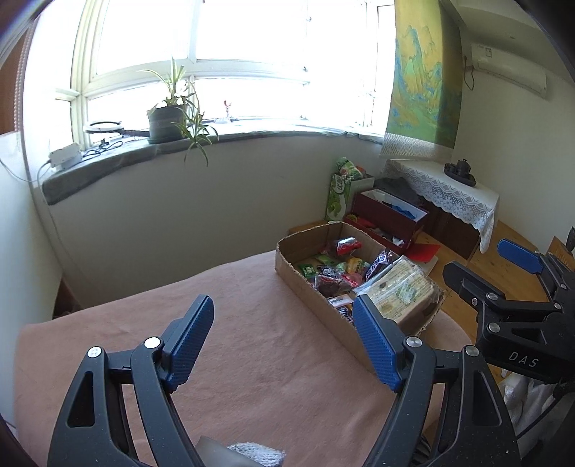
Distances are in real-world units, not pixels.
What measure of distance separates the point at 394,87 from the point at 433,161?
2.681 feet

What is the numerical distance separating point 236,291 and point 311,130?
72.8cm

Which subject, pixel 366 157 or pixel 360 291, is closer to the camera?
pixel 360 291

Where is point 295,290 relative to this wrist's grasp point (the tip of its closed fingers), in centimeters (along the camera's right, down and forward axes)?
(2.0, 4.8, 21.5)

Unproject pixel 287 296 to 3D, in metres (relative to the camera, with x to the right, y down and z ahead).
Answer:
(0.007, 0.095, 0.356)

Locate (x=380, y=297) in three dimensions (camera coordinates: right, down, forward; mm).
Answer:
(139, 85, 287)

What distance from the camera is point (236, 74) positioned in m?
1.132

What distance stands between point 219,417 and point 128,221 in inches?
25.01

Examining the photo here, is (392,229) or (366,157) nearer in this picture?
(392,229)

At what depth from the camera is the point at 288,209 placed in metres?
0.940

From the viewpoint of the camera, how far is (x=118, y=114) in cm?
88.0

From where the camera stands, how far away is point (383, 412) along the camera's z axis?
186 mm

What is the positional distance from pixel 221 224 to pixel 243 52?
1273mm

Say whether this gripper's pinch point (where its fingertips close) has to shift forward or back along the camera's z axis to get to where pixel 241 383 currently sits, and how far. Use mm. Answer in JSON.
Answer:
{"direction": "forward", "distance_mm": 98}

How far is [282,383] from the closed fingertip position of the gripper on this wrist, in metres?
0.176

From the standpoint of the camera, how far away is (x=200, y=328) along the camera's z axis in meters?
0.092

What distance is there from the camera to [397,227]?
82.2 cm

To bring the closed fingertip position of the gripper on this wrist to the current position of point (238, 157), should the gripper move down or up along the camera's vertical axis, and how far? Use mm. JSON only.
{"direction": "up", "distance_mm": 309}

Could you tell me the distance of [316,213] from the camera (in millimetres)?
1049

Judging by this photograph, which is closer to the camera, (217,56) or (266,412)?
(266,412)

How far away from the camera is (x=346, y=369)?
0.807 feet

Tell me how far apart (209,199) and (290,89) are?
1250mm

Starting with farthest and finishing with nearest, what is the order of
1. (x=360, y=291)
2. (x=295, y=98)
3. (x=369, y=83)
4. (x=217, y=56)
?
(x=369, y=83) > (x=295, y=98) > (x=217, y=56) > (x=360, y=291)

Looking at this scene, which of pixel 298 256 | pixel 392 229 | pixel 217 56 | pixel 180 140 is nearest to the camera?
pixel 298 256

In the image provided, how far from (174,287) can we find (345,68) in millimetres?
2134

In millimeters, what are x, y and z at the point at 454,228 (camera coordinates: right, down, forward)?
(1140, -65, 1146)

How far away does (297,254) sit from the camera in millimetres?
418
